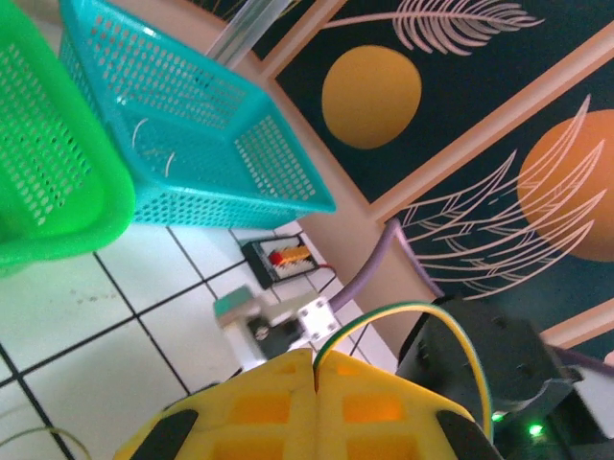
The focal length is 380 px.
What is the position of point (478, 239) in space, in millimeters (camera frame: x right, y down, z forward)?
(299, 12, 652)

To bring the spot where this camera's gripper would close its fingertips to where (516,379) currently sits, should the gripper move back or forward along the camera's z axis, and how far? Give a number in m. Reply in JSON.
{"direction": "forward", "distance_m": 0.075}

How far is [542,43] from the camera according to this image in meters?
0.56

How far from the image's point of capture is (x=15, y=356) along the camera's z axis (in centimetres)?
25.2

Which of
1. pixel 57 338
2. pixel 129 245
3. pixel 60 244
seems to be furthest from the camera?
pixel 129 245

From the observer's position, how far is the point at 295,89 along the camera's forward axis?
0.72 meters

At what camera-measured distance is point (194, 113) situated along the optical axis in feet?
1.91

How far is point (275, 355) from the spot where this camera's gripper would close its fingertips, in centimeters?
9.6

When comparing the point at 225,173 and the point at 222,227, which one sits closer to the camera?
the point at 222,227

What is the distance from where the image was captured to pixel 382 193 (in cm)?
69.9

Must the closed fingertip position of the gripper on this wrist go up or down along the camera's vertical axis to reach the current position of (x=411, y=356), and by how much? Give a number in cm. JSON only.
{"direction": "down", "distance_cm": 2.9}

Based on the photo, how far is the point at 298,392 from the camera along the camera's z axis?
7.0 cm

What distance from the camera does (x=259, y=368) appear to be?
81 millimetres

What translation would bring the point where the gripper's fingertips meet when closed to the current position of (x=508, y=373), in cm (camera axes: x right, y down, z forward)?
(9.1, 3.0, 7.7)

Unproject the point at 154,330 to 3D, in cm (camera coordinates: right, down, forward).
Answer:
(-13.6, 8.9, 34.3)

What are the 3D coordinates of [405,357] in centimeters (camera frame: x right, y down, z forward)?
(5.4, 6.8, 20.4)

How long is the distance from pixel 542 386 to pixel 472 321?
40mm

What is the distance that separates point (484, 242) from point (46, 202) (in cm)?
62.4

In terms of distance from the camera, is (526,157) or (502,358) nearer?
(502,358)

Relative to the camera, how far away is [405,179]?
26.79 inches

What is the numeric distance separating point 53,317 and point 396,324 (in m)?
0.58

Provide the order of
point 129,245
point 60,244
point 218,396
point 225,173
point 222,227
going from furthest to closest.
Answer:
point 225,173 → point 222,227 → point 129,245 → point 60,244 → point 218,396

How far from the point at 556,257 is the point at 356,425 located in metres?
0.68

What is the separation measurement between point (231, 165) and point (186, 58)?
17.5 centimetres

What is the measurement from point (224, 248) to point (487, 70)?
495mm

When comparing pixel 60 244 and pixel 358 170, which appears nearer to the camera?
pixel 60 244

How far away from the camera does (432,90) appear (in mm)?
636
